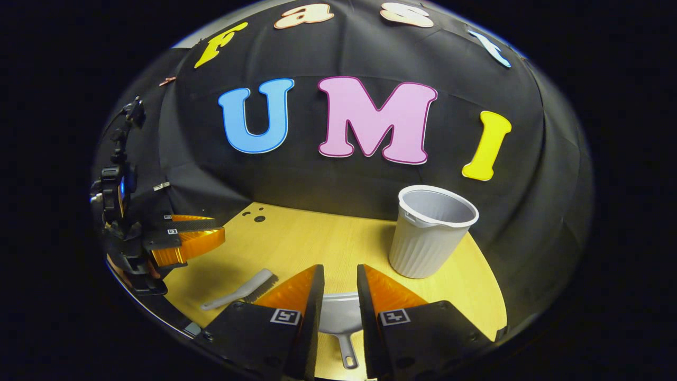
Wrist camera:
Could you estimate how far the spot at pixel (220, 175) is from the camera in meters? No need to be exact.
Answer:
0.65m
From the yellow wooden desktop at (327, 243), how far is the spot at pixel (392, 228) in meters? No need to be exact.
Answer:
0.26m
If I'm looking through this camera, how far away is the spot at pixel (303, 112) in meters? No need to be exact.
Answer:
0.44m
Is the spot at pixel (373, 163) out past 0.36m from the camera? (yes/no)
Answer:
yes
